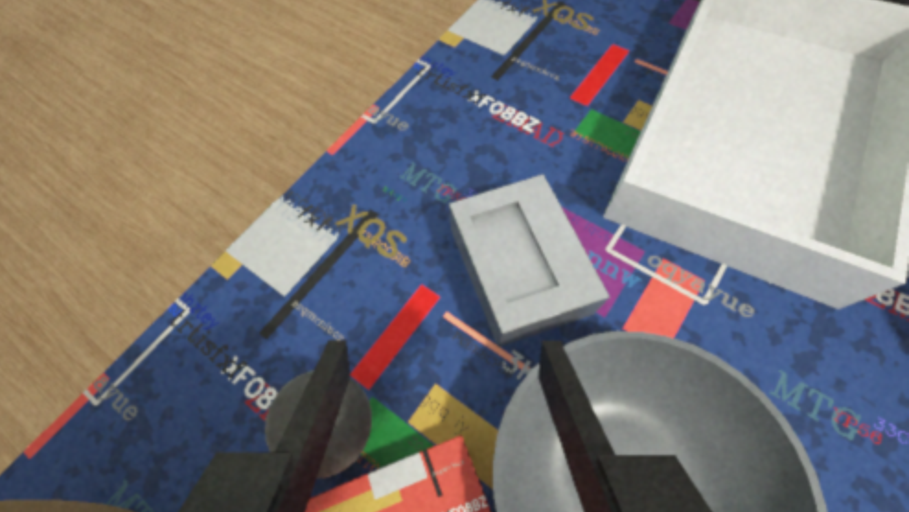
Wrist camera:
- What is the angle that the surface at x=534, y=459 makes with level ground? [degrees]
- 41 deg.
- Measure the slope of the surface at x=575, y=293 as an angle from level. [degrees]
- 0 deg.
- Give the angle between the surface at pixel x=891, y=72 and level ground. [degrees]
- 90 deg.
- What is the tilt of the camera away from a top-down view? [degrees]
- 27 deg.
